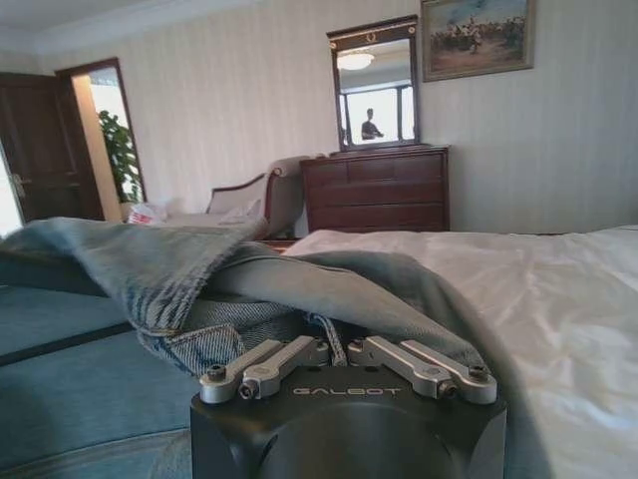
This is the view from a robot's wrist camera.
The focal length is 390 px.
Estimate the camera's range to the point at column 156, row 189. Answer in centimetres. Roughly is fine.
437 centimetres
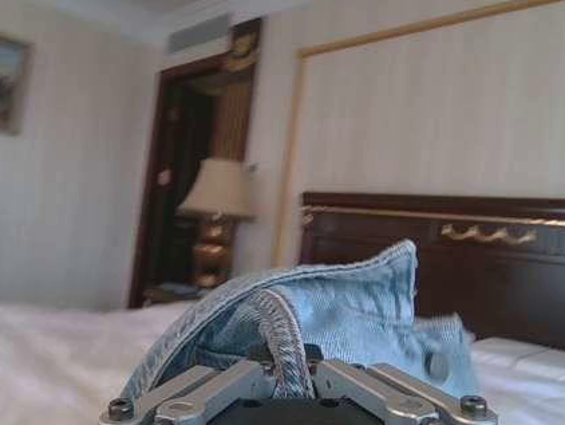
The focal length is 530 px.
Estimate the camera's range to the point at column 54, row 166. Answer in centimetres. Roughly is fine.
354 centimetres
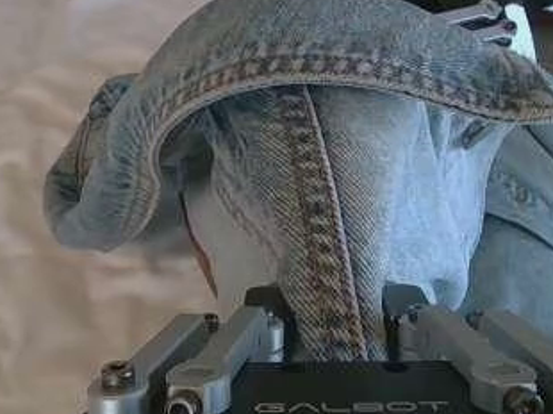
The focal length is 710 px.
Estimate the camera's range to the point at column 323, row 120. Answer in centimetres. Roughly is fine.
21 centimetres
